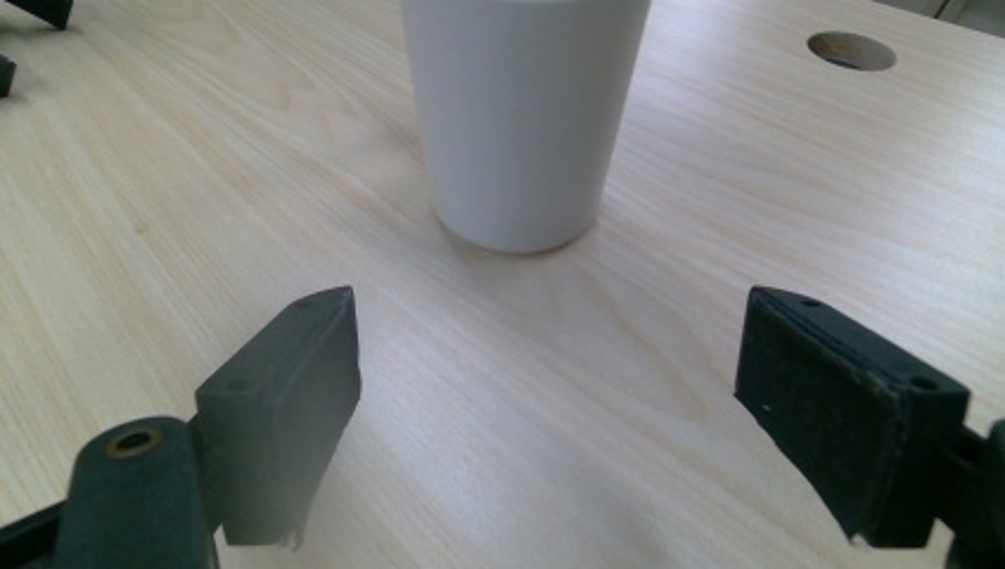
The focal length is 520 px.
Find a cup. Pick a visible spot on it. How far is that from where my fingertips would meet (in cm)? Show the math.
Where the fingertips would meet: at (542, 314), depth ≈ 11.2 cm
Cup: at (522, 112), depth ≈ 14.8 cm
Forward = object depth − fingertip depth = 14.8 − 11.2 = 3.6 cm
Right of the fingertips ≈ -0.3 cm
Down from the fingertips ≈ -5.6 cm
Distance = √(forward² + right² + down²) = √(3.6² + (-0.3)² + (-5.6)²) = 6.7 cm
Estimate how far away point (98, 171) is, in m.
0.23
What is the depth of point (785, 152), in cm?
24.6
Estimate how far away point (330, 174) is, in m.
0.23
